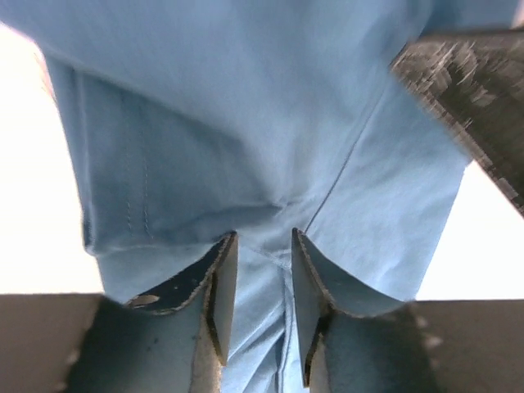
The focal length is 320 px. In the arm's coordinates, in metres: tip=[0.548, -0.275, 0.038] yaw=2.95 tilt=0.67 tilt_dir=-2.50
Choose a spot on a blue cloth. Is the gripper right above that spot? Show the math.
Blue cloth: pixel (255, 118)
Spot straight below the gripper: (256, 231)
Gap right in the image ≈ 0.000 m
Gap up in the image ≈ 0.054 m
Image right, in the arm's axes = (cos(yaw), sin(yaw)) = (cos(2.95), sin(2.95)) = (-0.982, 0.190)
Image up, in the arm's axes = (-sin(yaw), cos(yaw)) = (-0.190, -0.982)
Move = gap right × image right + gap up × image up = 0.000 × (-0.982, 0.190) + 0.054 × (-0.190, -0.982) = (-0.010, -0.053) m
Target = tip + move = (0.548, -0.275) + (-0.010, -0.053) = (0.538, -0.328) m
Distance to move = √((-0.010)² + (-0.053)²) = 0.054 m
Lined up (within 0.02 m)? 0.054 ≥ 0.02, so no
